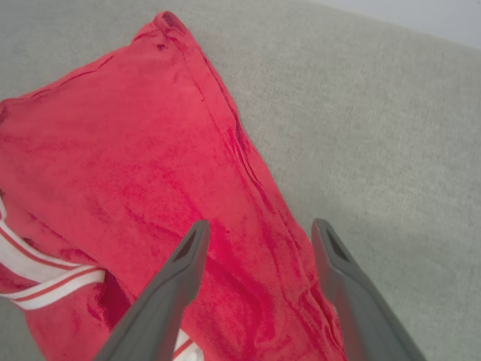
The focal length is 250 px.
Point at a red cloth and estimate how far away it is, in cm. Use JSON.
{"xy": [133, 153], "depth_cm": 21.7}
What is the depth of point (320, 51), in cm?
24.5
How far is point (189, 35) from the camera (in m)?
0.247
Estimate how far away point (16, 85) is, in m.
0.263
